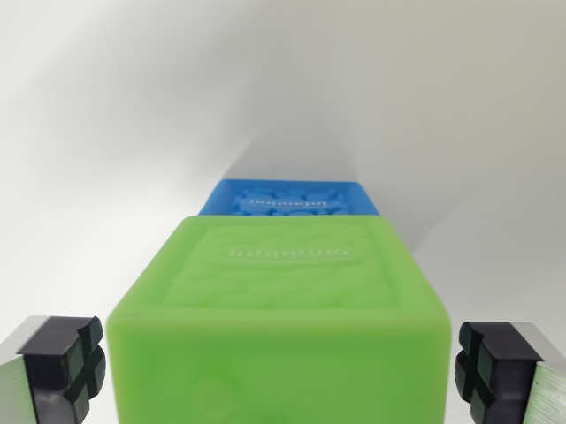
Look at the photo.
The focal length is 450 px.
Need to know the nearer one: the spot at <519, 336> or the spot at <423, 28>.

the spot at <519, 336>

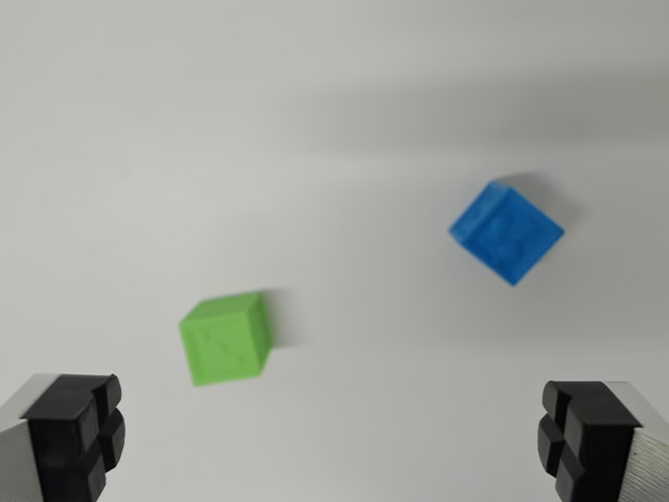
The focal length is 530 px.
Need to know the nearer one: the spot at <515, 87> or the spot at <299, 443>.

the spot at <515, 87>

